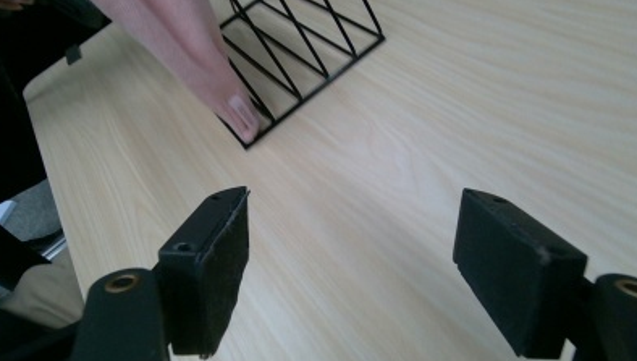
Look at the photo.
What's the distance from my viewpoint to the rack at pixel (307, 46) in centimeters? Answer: 34.7
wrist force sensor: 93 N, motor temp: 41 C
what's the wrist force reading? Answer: 93 N
Which sits closer to the camera, the cloth at pixel (194, 55) or the spot at pixel (210, 303), in this frame? Answer: spot at pixel (210, 303)
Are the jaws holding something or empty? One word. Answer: Empty
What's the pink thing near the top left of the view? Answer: It looks like a piece of pink fabric with a small pale tag on it.
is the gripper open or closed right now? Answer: The gripper is open.
